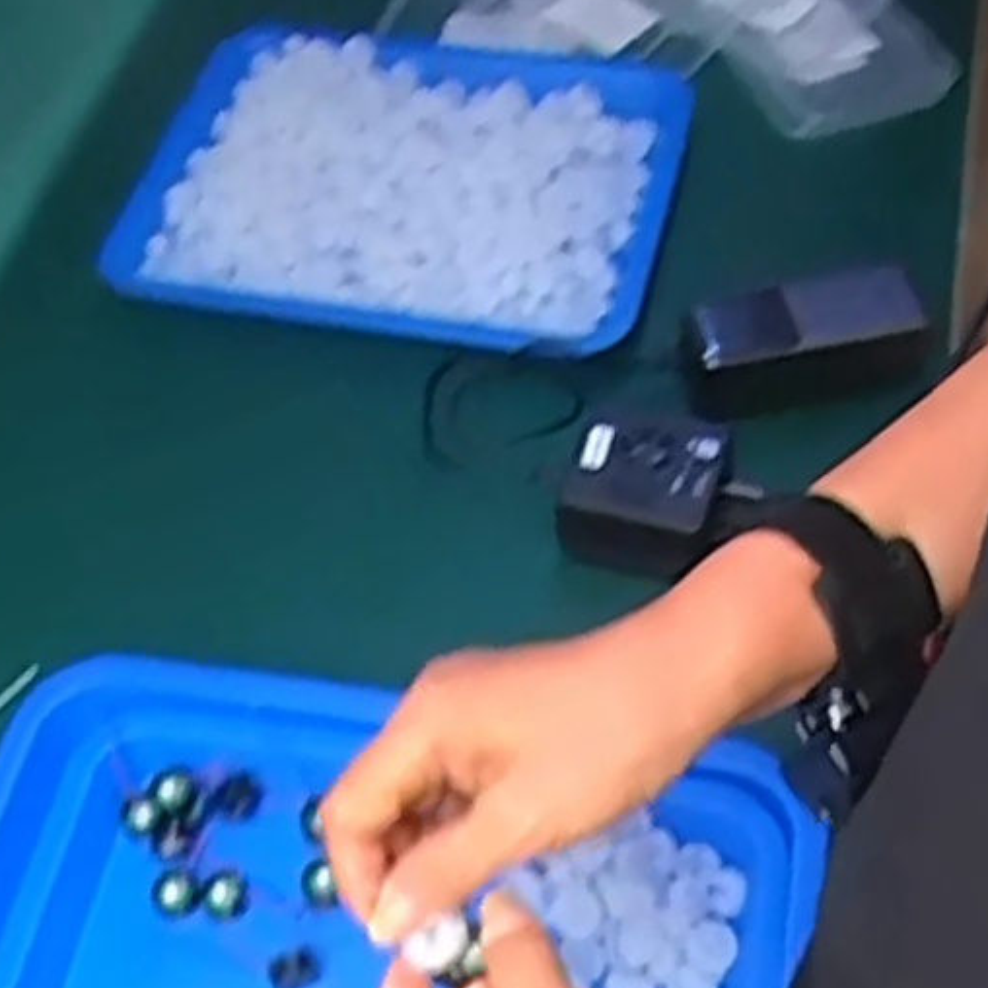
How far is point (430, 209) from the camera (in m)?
0.861
